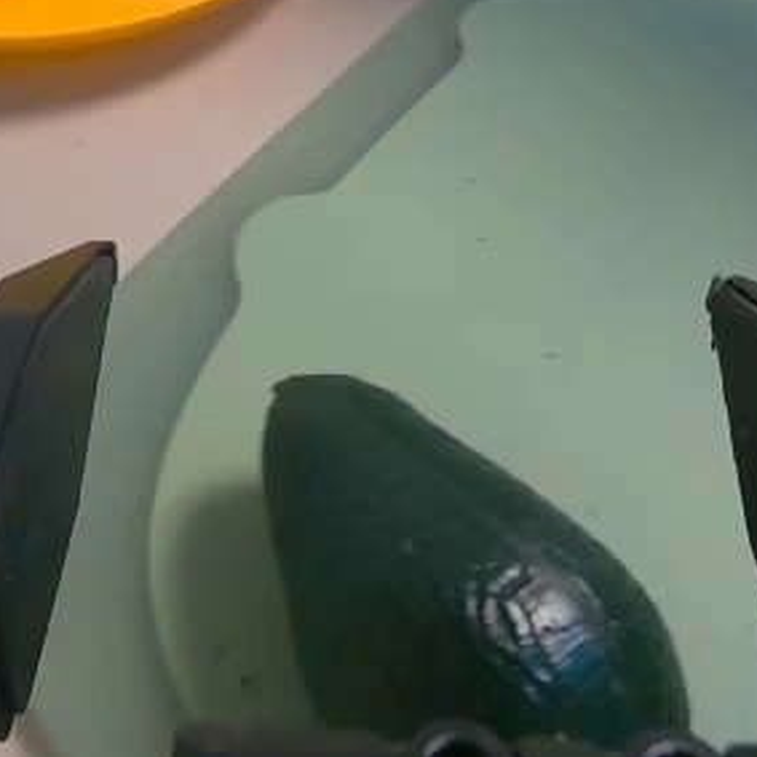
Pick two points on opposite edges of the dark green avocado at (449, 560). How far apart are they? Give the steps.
Actual span ≈ 5.6 cm
Opposite edges: (276, 552), (624, 569)
Apparent span = sqrt((624 - 276)^2 + (569 - 552)^2) = 348 px
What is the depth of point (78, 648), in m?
0.210
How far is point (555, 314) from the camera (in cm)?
25.5
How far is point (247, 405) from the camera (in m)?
0.239
